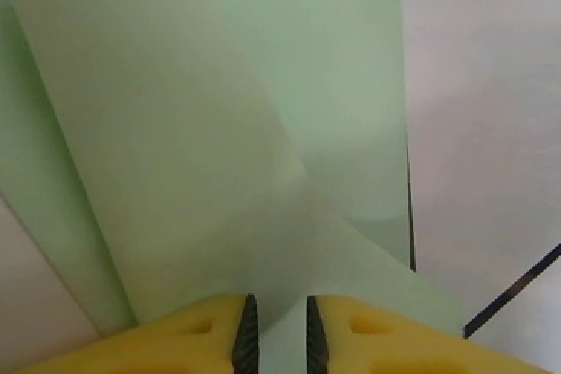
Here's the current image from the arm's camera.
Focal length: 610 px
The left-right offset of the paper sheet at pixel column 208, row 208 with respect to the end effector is 1.1 centimeters to the left.
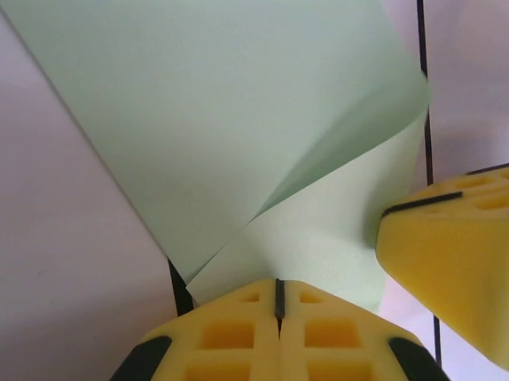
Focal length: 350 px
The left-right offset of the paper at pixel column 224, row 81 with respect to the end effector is 1.4 centimeters to the left.
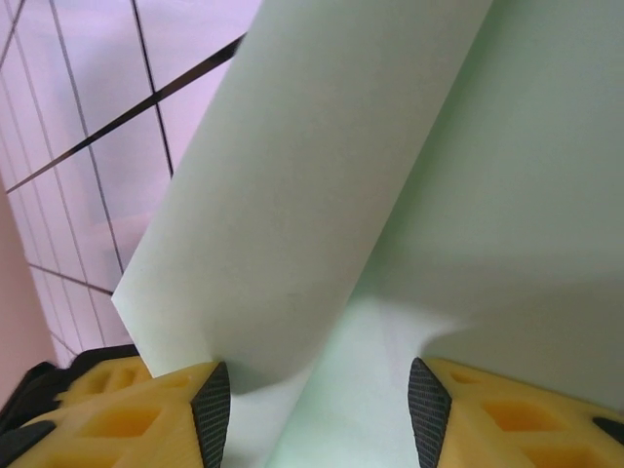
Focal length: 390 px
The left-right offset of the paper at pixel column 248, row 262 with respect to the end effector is 1.8 centimeters to the left.
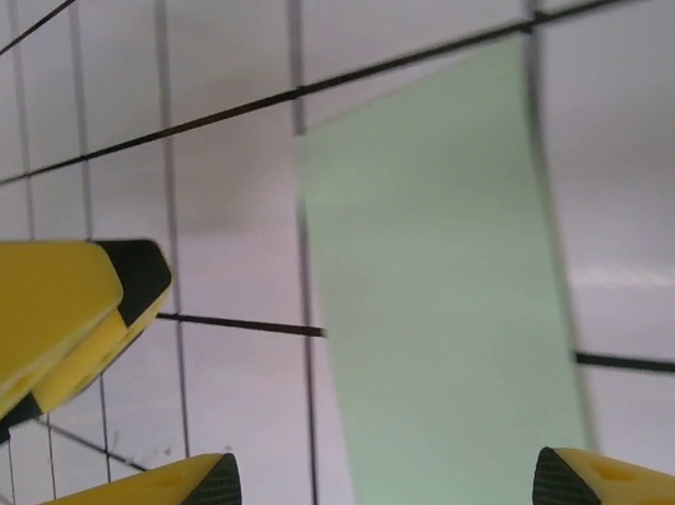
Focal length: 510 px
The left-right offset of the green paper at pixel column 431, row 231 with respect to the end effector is 1.7 centimeters to the right.
